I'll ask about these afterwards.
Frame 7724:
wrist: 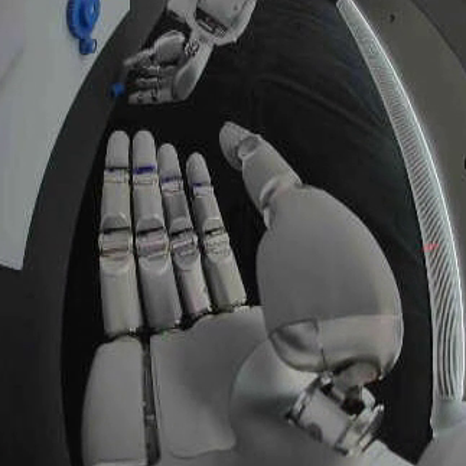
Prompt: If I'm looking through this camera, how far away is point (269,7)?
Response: The depth is 1110 mm.

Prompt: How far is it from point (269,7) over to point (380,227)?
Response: Best guess: 1558 mm.

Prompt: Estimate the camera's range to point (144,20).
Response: 329 mm.

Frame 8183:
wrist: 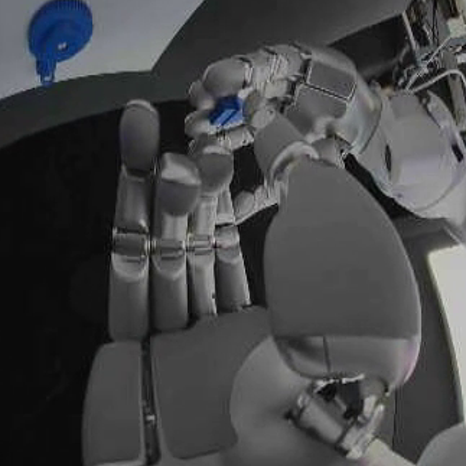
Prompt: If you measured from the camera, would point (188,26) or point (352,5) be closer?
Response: Point (188,26).

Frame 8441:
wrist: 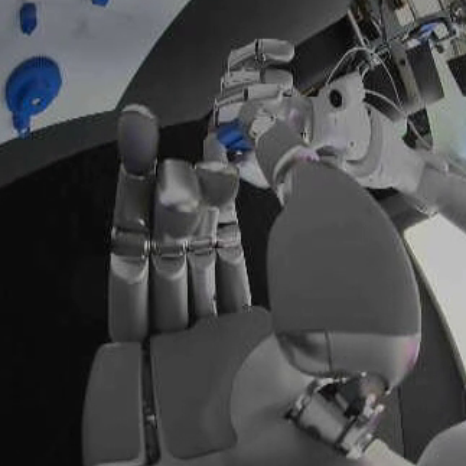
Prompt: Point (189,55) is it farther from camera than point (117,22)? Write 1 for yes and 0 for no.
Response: 1

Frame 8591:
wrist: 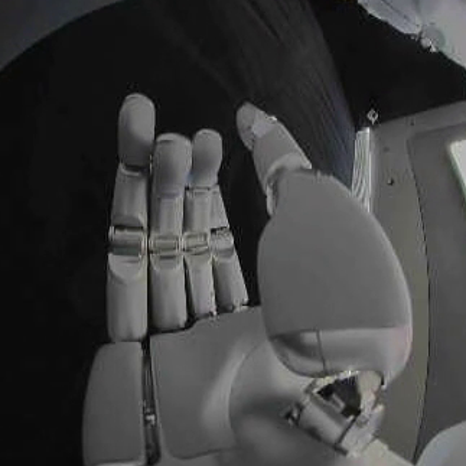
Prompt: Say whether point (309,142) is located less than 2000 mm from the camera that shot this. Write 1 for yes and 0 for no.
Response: 1

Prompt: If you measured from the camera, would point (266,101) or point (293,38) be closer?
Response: Point (266,101), I think.

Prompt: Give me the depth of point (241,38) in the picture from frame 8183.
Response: Its depth is about 275 mm.

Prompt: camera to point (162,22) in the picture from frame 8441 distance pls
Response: It's 162 mm away.

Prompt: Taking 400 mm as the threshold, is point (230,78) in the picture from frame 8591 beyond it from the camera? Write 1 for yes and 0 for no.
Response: 1

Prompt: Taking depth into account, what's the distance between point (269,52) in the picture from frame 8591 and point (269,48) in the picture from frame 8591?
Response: Straight line: 37 mm.

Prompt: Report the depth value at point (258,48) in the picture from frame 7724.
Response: I'd estimate 939 mm.

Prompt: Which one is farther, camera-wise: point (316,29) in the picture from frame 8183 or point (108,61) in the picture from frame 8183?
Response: That's point (316,29) in the picture from frame 8183.

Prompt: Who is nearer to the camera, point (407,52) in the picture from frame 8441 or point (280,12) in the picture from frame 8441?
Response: Point (280,12) in the picture from frame 8441.

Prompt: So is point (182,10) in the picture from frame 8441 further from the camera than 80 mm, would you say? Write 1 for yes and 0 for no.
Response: 1

